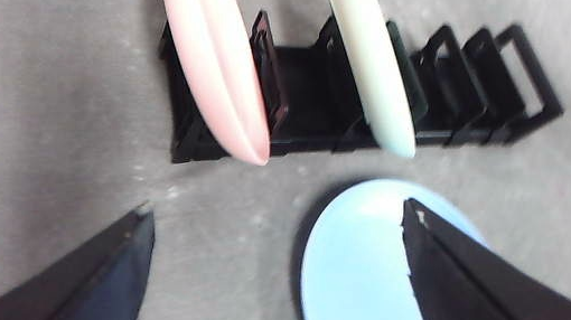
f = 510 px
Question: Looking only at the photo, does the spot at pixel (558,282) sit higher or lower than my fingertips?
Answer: The spot at pixel (558,282) is lower in the photo.

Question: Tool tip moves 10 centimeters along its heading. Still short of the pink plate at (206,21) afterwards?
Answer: Yes

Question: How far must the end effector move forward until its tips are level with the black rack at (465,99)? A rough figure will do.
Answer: Around 39 centimeters to go.

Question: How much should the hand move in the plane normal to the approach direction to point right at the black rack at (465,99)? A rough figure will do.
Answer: The gripper should go 19 centimeters to the right and 12 centimeters down.

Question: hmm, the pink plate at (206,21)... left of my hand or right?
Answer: left

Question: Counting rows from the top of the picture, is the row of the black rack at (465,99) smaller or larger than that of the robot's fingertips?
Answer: The row number is smaller for the black rack at (465,99).

